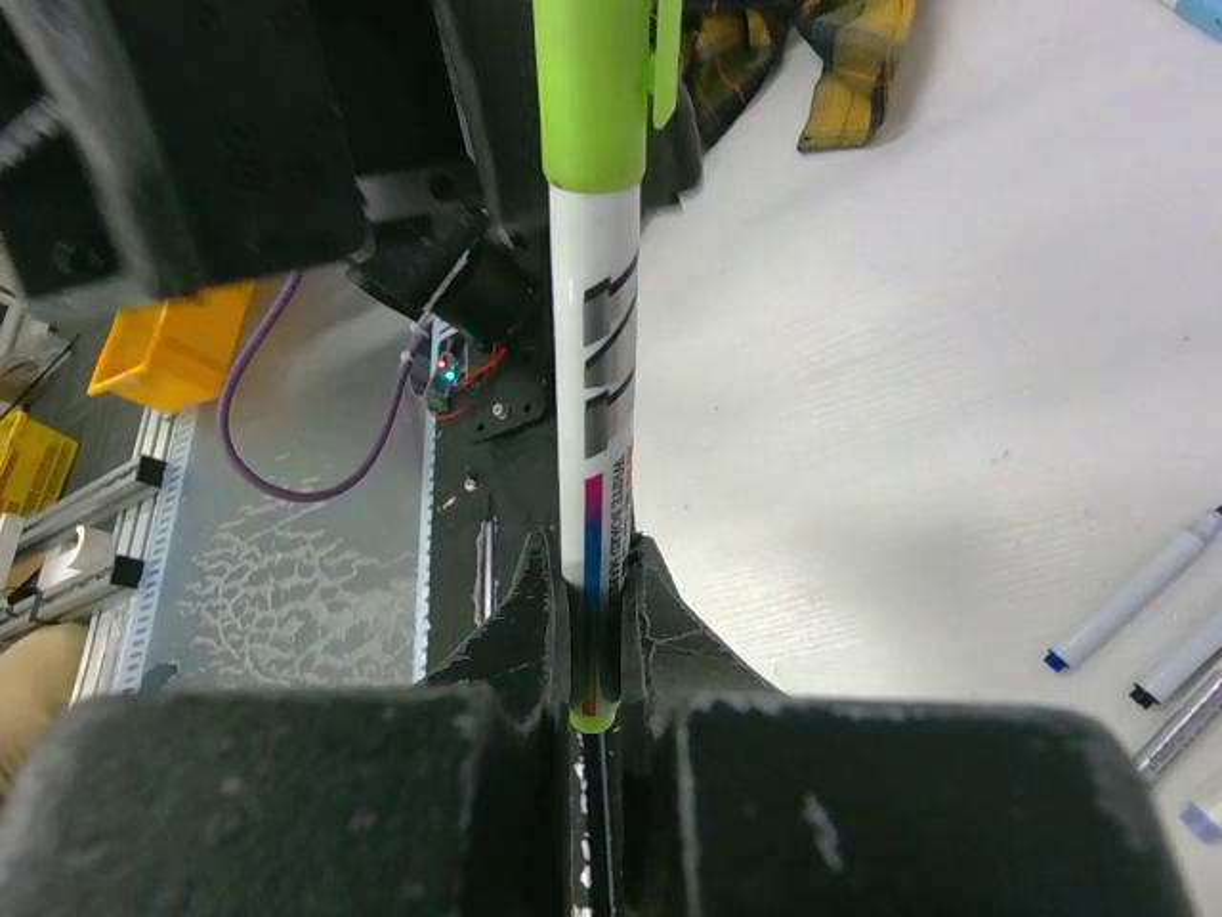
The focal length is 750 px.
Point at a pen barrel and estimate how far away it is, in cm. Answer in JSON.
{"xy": [592, 42], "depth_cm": 6.9}
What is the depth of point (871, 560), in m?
0.342
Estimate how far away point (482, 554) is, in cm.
47.1
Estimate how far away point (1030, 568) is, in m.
0.305
